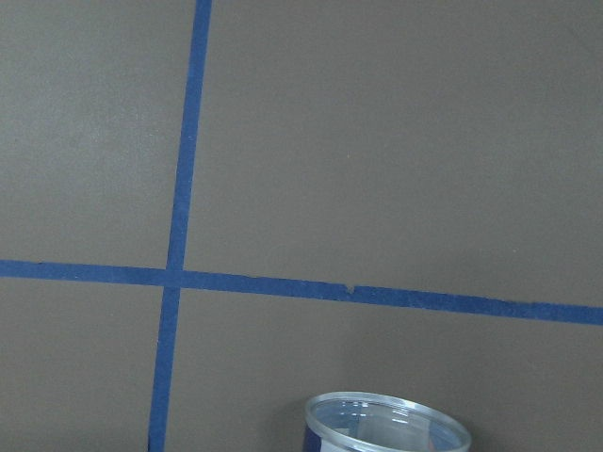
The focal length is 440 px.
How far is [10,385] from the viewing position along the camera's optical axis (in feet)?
0.833

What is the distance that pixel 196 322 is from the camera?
253mm

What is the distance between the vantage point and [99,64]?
27.2 cm

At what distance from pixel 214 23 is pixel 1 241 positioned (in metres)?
0.186

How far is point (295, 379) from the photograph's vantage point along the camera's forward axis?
24.7 centimetres

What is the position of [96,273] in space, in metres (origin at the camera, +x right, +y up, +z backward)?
(-0.121, -0.027, -0.259)

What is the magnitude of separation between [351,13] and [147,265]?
0.197m

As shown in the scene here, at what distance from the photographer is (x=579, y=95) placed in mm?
258

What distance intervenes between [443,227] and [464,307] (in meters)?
0.047

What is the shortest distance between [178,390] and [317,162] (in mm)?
154

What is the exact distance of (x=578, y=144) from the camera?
254 mm

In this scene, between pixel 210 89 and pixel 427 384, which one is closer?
pixel 427 384

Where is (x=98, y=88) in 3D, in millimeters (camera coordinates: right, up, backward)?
(-126, 86, -271)

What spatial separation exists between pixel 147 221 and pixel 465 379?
0.669ft

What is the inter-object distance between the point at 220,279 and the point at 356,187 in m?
0.096

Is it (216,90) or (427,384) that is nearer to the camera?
(427,384)

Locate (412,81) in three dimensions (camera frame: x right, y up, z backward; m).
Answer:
(0.067, 0.088, -0.263)

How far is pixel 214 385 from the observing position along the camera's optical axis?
0.816 feet

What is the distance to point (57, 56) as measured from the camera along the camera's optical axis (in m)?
0.274

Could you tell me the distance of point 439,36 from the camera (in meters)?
0.266

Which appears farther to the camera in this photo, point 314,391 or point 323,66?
point 323,66
